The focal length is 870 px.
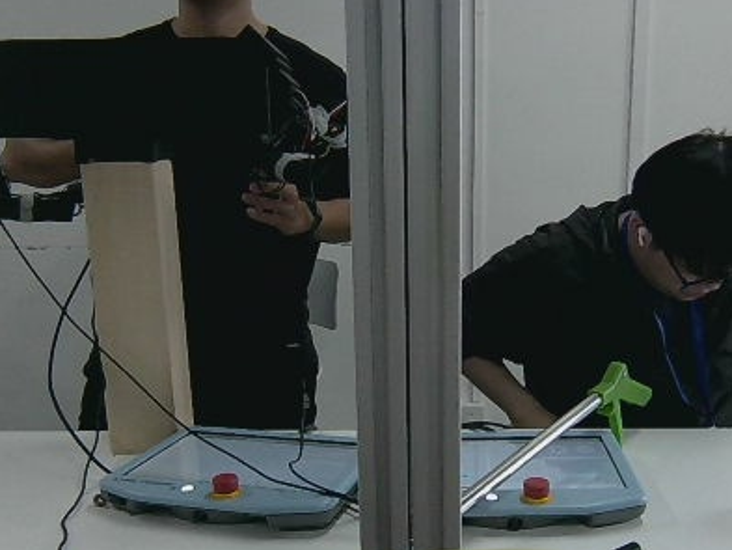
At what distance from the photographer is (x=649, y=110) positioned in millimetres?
2357

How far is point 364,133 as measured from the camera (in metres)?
0.47

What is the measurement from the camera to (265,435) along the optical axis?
1158 millimetres

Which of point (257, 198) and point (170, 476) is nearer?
point (170, 476)

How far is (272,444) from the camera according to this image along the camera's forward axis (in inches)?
44.62

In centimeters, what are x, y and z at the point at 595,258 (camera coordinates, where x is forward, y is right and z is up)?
(125.4, 33.4, 2.5)

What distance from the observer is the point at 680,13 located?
231.1 centimetres

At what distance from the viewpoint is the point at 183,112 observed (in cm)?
112.5

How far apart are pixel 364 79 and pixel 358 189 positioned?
0.06m

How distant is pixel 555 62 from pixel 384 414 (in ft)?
6.64

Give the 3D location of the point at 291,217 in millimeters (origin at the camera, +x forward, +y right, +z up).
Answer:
(1181, -99, 77)

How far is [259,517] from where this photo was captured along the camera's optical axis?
0.94 metres

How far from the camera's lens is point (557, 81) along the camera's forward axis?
2359 mm

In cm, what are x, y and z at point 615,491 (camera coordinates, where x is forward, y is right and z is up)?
(94.6, 28.0, -24.2)

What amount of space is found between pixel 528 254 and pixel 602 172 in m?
1.19

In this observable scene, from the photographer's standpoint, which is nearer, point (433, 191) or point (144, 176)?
point (433, 191)

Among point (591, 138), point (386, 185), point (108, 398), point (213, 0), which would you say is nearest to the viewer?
point (386, 185)

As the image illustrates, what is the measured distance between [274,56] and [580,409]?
23.03 inches

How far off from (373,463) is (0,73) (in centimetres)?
85.3

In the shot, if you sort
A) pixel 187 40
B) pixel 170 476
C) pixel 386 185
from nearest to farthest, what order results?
pixel 386 185 < pixel 170 476 < pixel 187 40

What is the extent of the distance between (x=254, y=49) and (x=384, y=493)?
73.7 centimetres

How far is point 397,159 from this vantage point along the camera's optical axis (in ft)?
1.54

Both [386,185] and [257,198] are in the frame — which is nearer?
[386,185]
